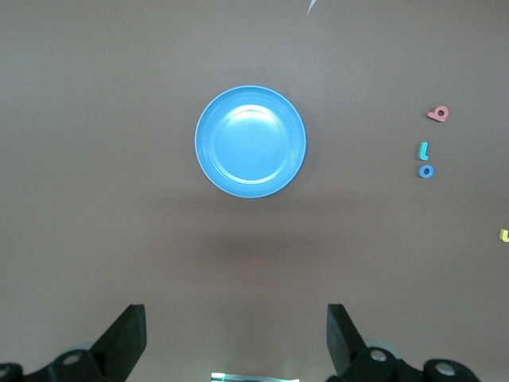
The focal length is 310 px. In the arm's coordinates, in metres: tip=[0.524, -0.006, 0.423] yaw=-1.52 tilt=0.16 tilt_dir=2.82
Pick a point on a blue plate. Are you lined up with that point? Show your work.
Blue plate: at (250, 138)
Spot straight below the gripper: (264, 173)
Offset right in the image ~ -0.026 m
Offset up in the image ~ 0.063 m
Image right, in the arm's axes = (cos(yaw), sin(yaw)) = (cos(-1.52), sin(-1.52)) = (0.051, -0.999)
Image up, in the arm's axes = (-sin(yaw), cos(yaw)) = (0.999, 0.051)
Move = offset right * image right + offset up * image up = -0.026 * (0.051, -0.999) + 0.063 * (0.999, 0.051) = (0.062, 0.029) m
Goal = tip + move = (0.524, -0.006) + (0.062, 0.029) = (0.586, 0.023) m
Distance to move = sqrt(0.062**2 + 0.029**2) = 0.068 m
Lined up (within 0.02 m)? 0.068 >= 0.02, so no
